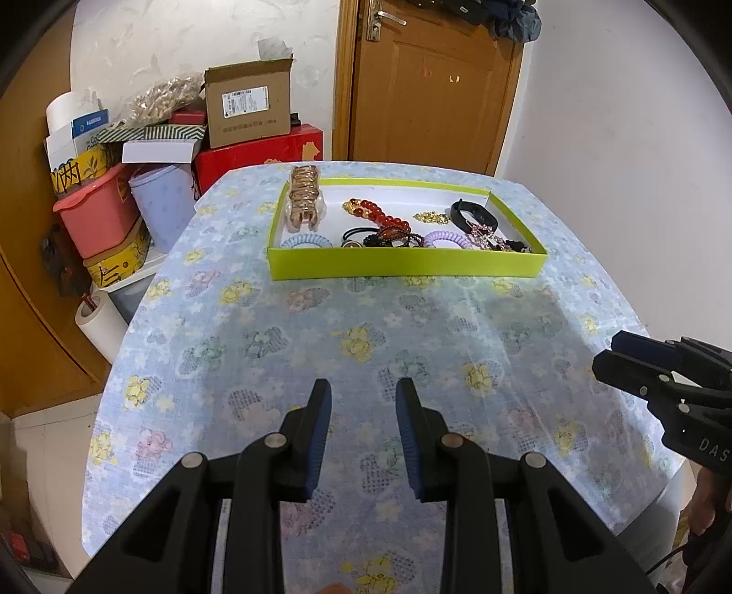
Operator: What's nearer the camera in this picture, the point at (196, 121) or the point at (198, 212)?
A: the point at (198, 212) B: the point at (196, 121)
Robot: A: the point at (198, 212)
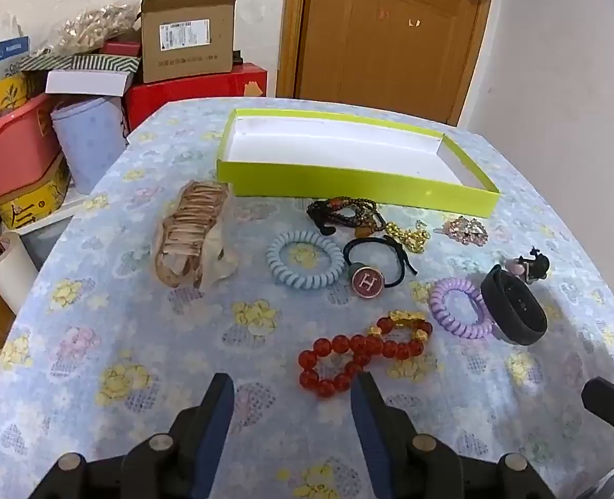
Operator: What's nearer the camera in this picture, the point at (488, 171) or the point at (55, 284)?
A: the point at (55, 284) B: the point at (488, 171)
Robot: A: the point at (55, 284)
